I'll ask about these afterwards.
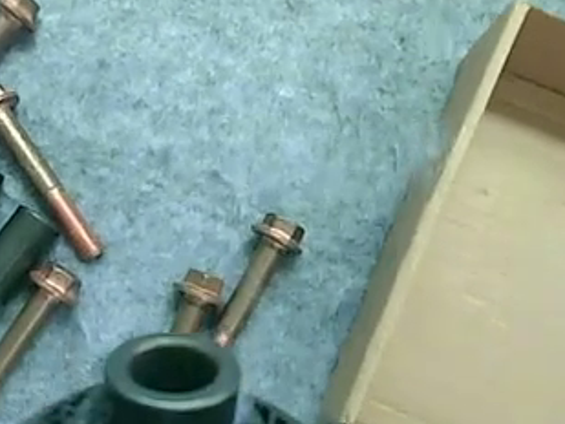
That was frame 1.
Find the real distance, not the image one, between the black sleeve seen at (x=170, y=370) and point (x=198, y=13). 9.0 inches.
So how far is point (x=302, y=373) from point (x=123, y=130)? 4.5 inches.
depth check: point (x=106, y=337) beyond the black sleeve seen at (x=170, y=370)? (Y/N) Y.
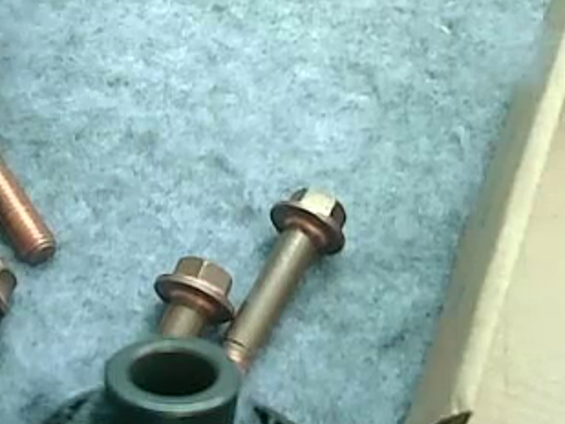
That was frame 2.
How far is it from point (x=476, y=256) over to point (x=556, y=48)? 2.1 inches.
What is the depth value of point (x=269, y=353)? 8.0 inches.
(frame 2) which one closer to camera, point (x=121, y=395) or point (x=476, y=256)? Point (x=121, y=395).
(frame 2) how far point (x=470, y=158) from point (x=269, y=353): 3.3 inches.
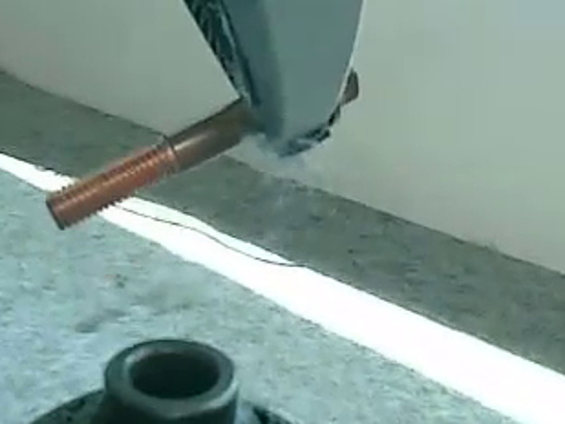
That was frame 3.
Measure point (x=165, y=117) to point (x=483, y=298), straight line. 11.4 inches.
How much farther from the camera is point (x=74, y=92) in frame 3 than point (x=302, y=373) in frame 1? 14.6 inches.
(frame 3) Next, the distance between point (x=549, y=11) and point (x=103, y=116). 13.6 inches.
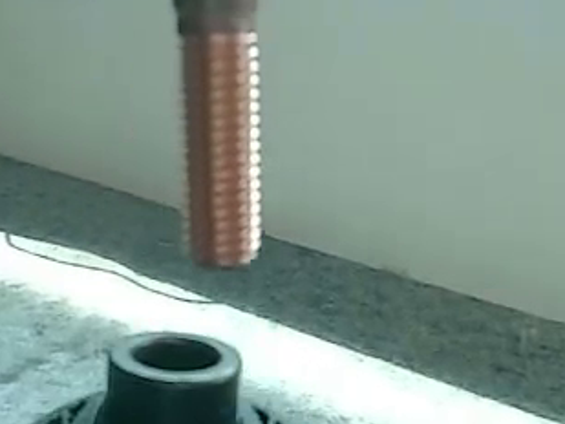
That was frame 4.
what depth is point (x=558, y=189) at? 18.4 inches.
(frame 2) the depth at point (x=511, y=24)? 10.7 inches.
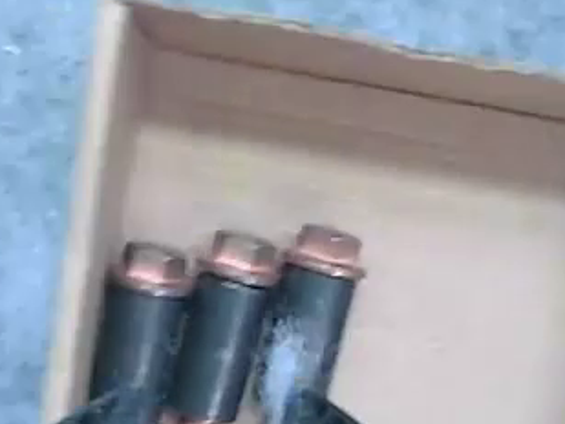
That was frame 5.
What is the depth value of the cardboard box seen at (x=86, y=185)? 5.9 inches.
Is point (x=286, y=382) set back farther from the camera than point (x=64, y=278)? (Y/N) Y.
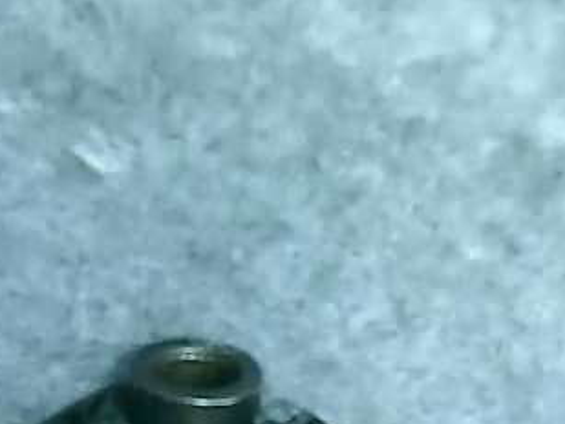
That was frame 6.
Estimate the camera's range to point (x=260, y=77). 4.1 inches.
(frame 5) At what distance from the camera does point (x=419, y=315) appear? 8.4 inches.
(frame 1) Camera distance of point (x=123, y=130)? 12.4 inches.
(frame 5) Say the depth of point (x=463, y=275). 8.4 inches.
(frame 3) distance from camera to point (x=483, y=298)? 17.9 inches.
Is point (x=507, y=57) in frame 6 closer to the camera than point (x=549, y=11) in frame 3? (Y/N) Y.
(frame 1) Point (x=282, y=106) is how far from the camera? 12.7 inches.
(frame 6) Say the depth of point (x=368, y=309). 4.5 inches.
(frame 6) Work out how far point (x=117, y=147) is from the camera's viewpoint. 4.2 inches.
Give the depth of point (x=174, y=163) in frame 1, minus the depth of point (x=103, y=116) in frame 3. -13.3 inches.
